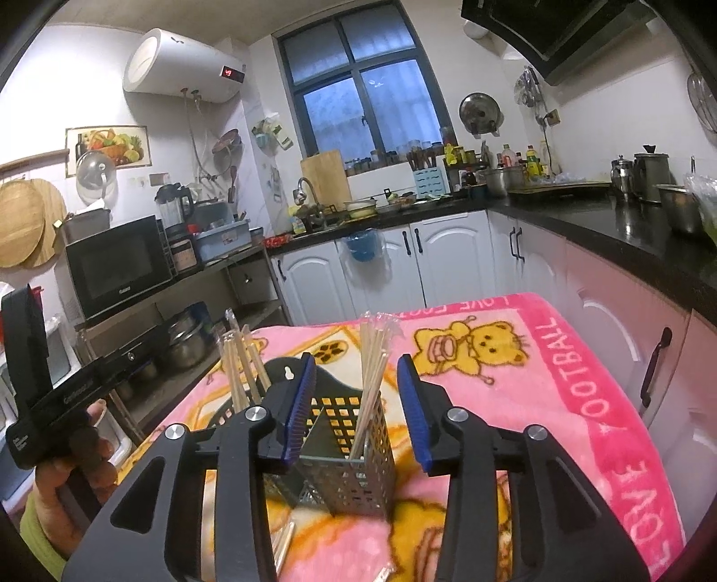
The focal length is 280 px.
Q: what is distance of point x=514, y=400 to the camera
Measure in m. Roughly is fine.
A: 0.30 m
Q: Measure the straight-line distance from point x=421, y=420 to point x=503, y=166. Measure in m. Roughly is fine.
A: 1.51 m
Q: distance from camera to point x=503, y=166, in m? Roughly is fine.
A: 1.18 m
